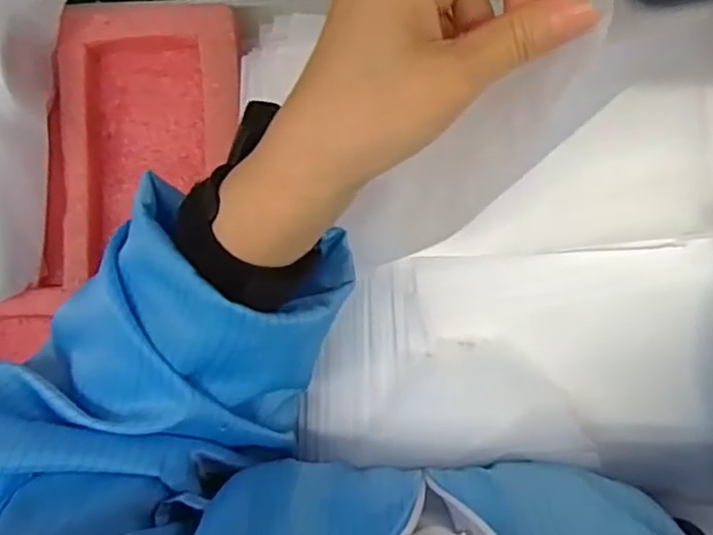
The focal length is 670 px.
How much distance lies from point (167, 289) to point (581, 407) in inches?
8.52

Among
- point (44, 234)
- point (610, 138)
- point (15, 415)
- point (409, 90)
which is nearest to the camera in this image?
point (409, 90)

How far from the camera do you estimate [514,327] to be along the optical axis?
13.83 inches

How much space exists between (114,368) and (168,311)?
4.2 cm

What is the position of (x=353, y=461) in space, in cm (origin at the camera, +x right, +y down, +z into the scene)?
(-0.3, 10.7, 37.7)

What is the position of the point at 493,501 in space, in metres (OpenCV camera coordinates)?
(0.062, 0.106, 0.314)

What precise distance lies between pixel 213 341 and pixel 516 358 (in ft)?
0.528

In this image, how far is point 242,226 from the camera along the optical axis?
0.259m

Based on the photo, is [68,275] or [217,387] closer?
[217,387]

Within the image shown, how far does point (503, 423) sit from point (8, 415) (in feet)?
0.777

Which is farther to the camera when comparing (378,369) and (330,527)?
(378,369)

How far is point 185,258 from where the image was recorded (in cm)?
27.2

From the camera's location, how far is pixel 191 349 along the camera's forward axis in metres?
0.280

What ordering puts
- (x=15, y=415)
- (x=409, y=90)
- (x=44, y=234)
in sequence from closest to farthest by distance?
(x=409, y=90)
(x=15, y=415)
(x=44, y=234)

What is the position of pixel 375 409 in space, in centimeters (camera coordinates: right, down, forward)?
(0.9, 7.7, 37.3)

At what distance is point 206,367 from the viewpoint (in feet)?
0.939

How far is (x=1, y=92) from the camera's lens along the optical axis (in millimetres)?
326

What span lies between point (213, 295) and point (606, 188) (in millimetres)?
204

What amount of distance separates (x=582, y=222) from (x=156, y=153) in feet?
0.779

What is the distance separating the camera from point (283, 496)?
31.1 centimetres

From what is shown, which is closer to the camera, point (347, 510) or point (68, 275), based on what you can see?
point (347, 510)

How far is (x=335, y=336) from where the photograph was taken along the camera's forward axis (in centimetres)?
37.7

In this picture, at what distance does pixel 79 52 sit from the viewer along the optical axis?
1.192 feet
